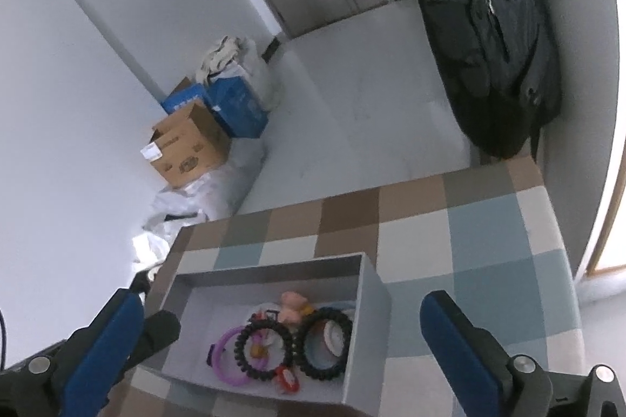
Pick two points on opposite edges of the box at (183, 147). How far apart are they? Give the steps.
Physical size ≈ 29.4 cm
Opposite edges: (156, 169), (217, 122)
Apparent size = √((217 − 156)² + (169 − 122)²) = 77 px
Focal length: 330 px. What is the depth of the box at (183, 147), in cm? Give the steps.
Distance from the camera = focal length × physical size ÷ apparent size = 330 × 29.4 ÷ 77 = 126.0 cm
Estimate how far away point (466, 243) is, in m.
0.230
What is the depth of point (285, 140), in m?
1.375
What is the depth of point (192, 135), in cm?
114.1
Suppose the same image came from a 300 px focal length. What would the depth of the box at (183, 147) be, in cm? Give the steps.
Distance from the camera = focal length × physical size ÷ apparent size = 300 × 29.4 ÷ 77 = 114.5 cm
